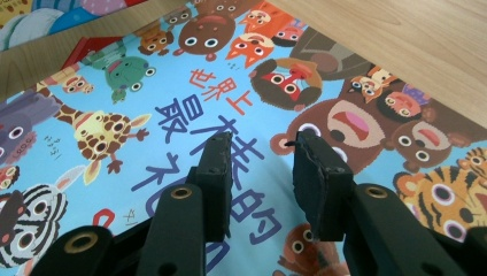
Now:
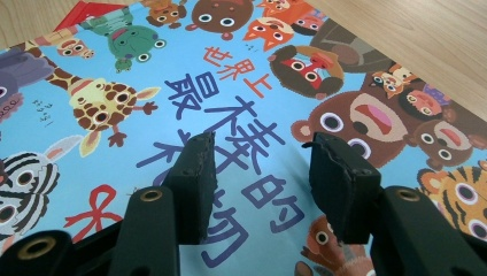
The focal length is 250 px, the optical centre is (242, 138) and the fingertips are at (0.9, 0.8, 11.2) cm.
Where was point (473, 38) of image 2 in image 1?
[465, 26]
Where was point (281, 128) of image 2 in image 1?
[261, 143]
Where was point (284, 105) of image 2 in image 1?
[263, 120]
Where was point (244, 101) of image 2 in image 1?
[226, 120]
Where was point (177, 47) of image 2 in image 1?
[165, 74]
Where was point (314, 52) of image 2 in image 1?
[293, 63]
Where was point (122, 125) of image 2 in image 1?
[119, 153]
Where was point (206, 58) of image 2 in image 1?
[191, 81]
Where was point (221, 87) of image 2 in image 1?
[205, 109]
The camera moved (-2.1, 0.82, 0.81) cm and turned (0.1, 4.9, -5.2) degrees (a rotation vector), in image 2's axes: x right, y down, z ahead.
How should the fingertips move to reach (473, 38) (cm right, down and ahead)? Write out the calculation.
In image 1: (465, 26)
Lens distortion: small
Without the rotation = (465, 26) rotated by (-0.1, -4.9, 5.2) degrees = (437, 53)
Disparity in x = 437 − 473 = -36 px
Pixels from centre = 437 − 242 = 195 px
Depth = (focal length × move right − pixels from centre × move ahead) / disparity = (250 × (-2.1) − 195 × 0.81) / (-36) = (-525 − 157.95) / (-36) = -682.95 / (-36) = 19.0 cm
Right of the camera ≈ 17.7 cm
Down from the camera ≈ -7.7 cm
From the fingertips = (right, down, depth) − fingertips = (17.7, -7.7, 19.0) − (0.9, 0.8, 11.2) = (16.8, -8.5, 7.8) cm
If I closed now, would that point be between the fingertips? no
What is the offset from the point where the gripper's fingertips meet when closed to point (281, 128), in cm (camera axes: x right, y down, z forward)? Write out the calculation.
In image 1: (261, 143)
Lens distortion: small
Without the rotation = (261, 143) rotated by (-0.1, -4.9, 5.2) degrees = (239, 144)
Disparity in x = 239 − 281 = -42 px
Pixels from centre = 239 − 242 = -3 px
Depth = (focal length × move right − pixels from centre × move ahead) / disparity = (250 × (-2.1) − (-3) × 0.81) / (-42) = (-525 − (-2.43)) / (-42) = -522.57 / (-42) = 12.4 cm
Right of the camera = (x − centre x) × depth / focal length = (281 − 242) × 12.4 / 250 = 1.9 cm
Down from the camera = (y − centre y) × depth / focal length = (128 − 138) × 12.4 / 250 = -0.5 cm
From the fingertips = (right, down, depth) − fingertips = (1.9, -0.5, 12.4) − (0.9, 0.8, 11.2) = (1.0, -1.3, 1.2) cm
If I closed now, would that point be between the fingertips? no
